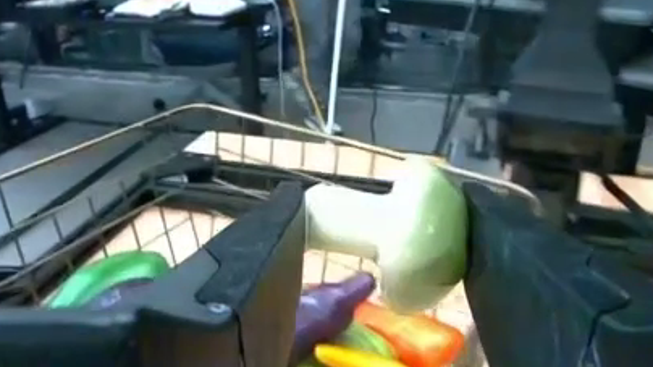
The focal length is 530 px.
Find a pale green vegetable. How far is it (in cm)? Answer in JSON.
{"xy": [403, 235], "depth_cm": 9.8}
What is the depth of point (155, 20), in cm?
174.0
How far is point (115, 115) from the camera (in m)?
2.783
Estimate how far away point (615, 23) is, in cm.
72.9
